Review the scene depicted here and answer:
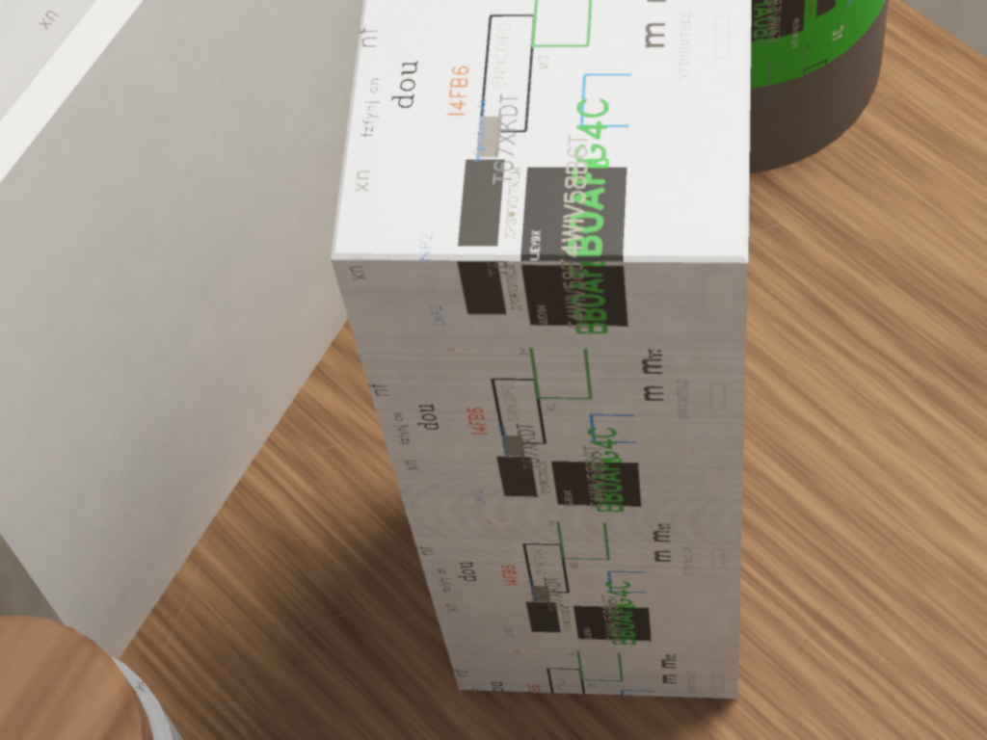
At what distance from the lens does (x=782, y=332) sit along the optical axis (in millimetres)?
567

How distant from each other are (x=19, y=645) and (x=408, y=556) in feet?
0.488

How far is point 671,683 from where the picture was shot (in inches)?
20.07

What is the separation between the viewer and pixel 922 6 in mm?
1099

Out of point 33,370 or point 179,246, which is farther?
point 179,246

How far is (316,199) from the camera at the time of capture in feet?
1.750

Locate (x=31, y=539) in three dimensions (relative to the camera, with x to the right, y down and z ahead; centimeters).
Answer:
(-10.4, 3.8, 47.1)

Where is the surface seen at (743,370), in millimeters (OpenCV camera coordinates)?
(45, 0, 373)

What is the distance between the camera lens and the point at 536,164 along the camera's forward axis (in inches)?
13.98

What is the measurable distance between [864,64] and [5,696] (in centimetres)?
30.0

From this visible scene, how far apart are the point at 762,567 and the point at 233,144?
0.565 ft

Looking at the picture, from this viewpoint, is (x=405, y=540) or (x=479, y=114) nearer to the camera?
(x=479, y=114)

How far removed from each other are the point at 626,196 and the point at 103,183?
136 mm

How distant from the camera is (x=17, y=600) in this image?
508 mm

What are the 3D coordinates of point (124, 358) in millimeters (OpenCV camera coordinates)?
(-84, -3, 476)

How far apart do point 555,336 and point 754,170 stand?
0.782ft

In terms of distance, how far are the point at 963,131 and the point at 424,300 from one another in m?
0.281

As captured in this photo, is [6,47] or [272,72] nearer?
[272,72]

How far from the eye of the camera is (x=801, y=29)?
54.1cm

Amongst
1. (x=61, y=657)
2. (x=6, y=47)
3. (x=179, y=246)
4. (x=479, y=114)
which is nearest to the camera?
(x=479, y=114)

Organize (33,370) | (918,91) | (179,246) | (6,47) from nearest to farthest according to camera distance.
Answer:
1. (33,370)
2. (179,246)
3. (6,47)
4. (918,91)

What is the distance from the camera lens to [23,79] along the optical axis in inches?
21.36

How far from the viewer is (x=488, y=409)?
39.3 cm
